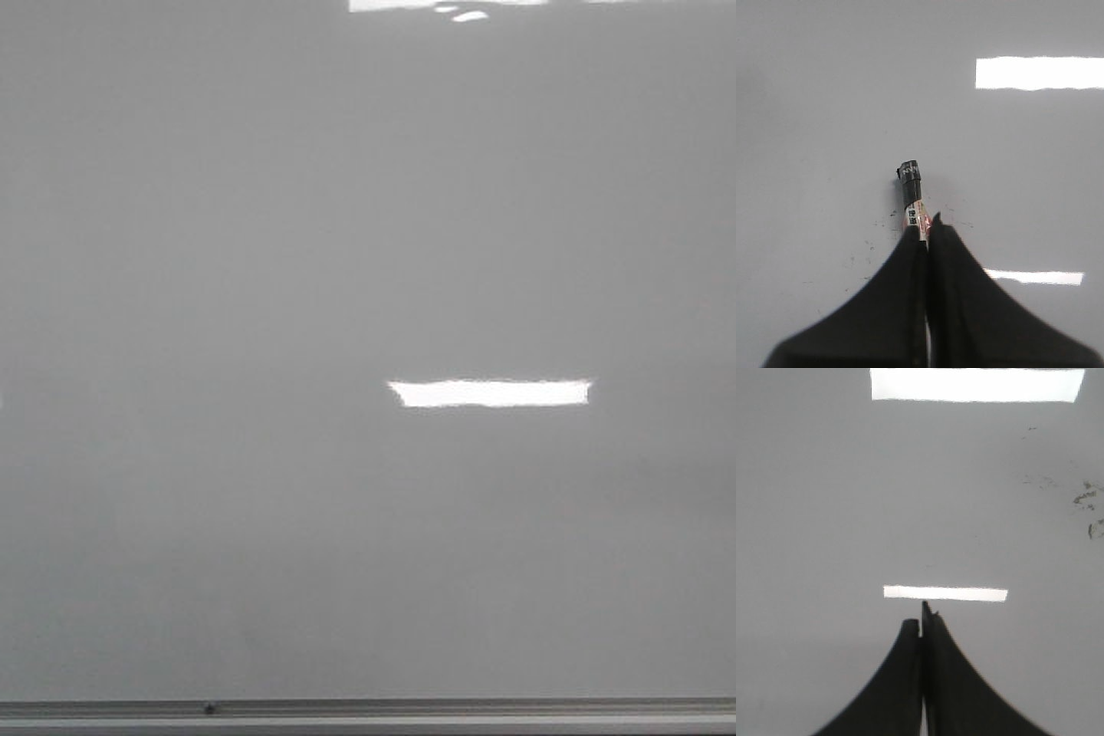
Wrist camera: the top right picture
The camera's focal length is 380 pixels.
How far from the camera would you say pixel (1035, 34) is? About 422 millimeters.
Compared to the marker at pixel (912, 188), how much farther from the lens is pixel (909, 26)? About 71 millimeters.
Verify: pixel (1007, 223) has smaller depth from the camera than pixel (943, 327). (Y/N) N.
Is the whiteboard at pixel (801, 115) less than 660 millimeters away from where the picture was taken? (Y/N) Y.
